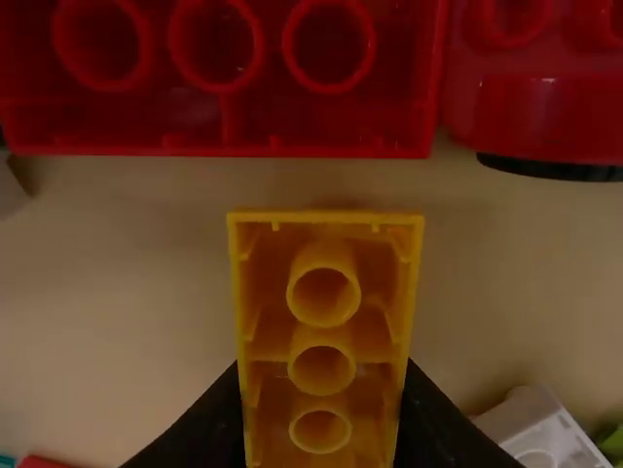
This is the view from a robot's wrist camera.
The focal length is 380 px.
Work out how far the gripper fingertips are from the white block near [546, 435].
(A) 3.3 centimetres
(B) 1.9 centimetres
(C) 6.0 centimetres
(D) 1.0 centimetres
C
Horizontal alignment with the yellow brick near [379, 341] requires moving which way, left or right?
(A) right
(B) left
A
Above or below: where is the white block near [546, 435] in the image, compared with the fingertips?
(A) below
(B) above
A
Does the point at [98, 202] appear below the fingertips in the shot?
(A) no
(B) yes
A
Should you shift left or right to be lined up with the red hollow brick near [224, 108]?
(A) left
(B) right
A
